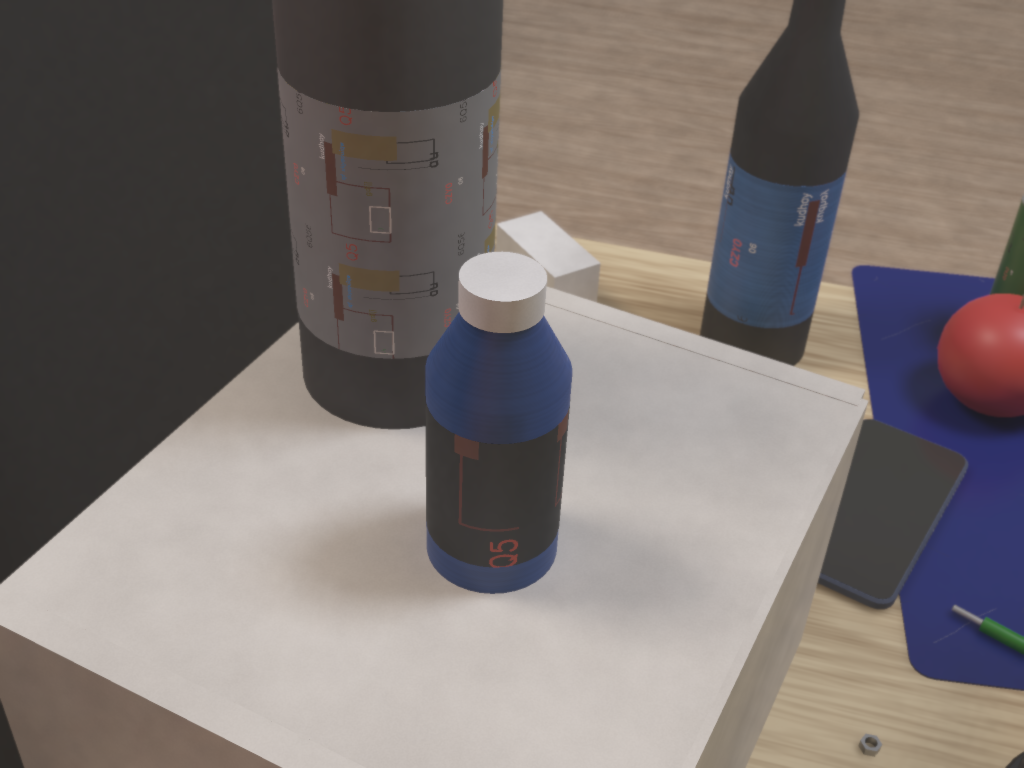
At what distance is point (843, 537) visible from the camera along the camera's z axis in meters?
0.750

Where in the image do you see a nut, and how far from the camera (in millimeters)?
(868, 749), 640 millimeters

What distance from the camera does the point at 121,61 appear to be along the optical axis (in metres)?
0.737

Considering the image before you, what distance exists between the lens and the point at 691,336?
0.625 meters

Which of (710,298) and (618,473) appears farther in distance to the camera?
(710,298)

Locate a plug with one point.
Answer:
(994, 630)

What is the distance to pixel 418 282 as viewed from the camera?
1.691 ft

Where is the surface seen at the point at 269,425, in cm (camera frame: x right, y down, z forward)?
(-10.8, 1.8, 56.1)

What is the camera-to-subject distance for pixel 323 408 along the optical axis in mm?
572

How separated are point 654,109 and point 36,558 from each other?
2.640 m

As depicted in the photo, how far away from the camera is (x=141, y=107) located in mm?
770

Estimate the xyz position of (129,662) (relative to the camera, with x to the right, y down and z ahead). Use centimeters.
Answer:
(-13.8, 10.1, 45.7)

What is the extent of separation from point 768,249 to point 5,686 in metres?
0.532

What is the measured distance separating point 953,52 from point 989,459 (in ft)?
9.109

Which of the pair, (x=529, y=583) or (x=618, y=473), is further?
(x=618, y=473)

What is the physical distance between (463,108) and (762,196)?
1.218ft

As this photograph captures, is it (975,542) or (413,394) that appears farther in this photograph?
(975,542)

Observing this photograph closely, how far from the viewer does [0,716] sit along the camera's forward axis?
0.750 metres

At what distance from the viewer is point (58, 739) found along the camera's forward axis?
50.2 cm
